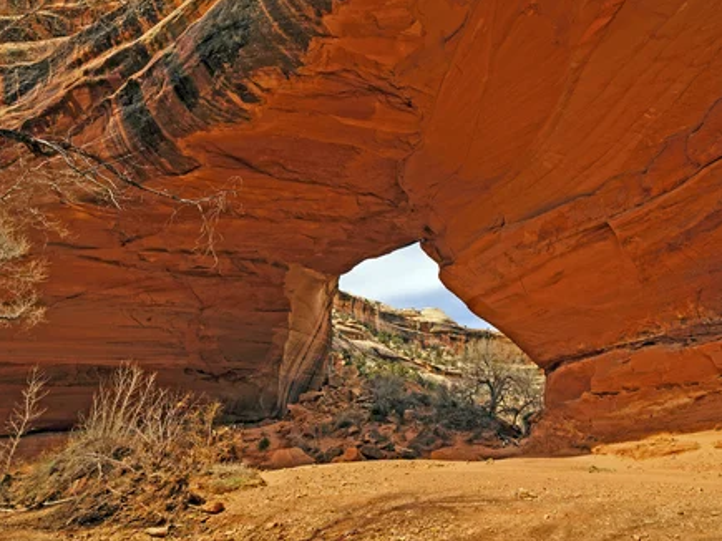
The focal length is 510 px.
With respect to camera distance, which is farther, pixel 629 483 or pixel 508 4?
pixel 508 4

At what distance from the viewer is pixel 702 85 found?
580cm

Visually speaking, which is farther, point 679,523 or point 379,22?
point 379,22

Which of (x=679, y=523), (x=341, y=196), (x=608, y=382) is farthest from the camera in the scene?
(x=341, y=196)

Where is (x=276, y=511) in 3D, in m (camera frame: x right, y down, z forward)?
(-0.68, 1.98, 4.37)

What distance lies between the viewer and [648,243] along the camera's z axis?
6.80 metres

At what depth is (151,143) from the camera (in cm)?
861

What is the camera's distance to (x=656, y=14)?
5.50m

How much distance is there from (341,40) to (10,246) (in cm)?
703

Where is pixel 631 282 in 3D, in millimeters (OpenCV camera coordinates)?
(4027, 184, 7194)

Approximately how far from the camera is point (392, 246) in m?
12.0

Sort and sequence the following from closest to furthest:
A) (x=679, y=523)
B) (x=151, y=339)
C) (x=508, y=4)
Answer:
(x=679, y=523)
(x=508, y=4)
(x=151, y=339)

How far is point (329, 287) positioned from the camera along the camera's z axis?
15.1m

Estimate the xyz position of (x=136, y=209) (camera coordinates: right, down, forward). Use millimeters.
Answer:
(-4185, -1167, 10022)

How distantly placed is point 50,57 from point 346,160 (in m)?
6.47

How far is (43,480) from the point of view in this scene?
597cm

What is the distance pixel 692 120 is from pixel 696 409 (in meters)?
3.73

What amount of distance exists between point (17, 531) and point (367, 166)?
6.52m

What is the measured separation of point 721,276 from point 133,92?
9.21 metres

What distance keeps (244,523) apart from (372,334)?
3545 centimetres

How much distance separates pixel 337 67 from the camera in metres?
6.80

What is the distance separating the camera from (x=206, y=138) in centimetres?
828

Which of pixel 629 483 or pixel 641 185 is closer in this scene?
pixel 629 483
